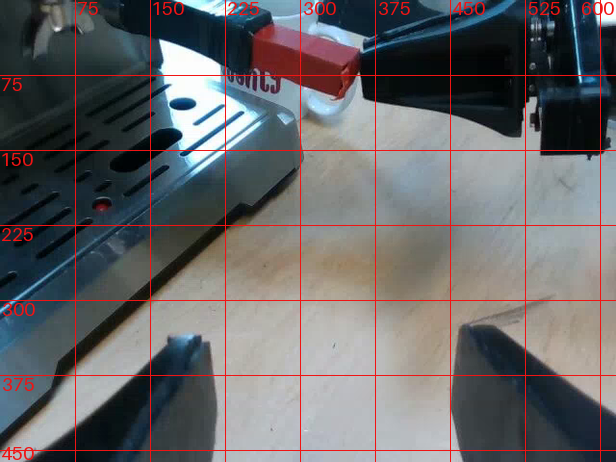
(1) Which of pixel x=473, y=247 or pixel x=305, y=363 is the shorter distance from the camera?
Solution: pixel x=305, y=363
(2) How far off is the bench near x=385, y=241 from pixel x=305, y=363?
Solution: 11.9 cm
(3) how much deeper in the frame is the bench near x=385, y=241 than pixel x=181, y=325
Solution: 6.8 cm
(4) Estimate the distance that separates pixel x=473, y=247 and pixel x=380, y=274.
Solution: 7.4 cm
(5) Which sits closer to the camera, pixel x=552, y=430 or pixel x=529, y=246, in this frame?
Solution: pixel x=552, y=430
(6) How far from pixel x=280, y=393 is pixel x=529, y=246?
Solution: 21.2 cm
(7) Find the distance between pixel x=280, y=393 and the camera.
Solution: 30.9 cm
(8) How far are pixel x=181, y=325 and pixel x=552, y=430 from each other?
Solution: 28.2 cm
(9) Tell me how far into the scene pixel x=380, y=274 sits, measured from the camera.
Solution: 38.0 cm
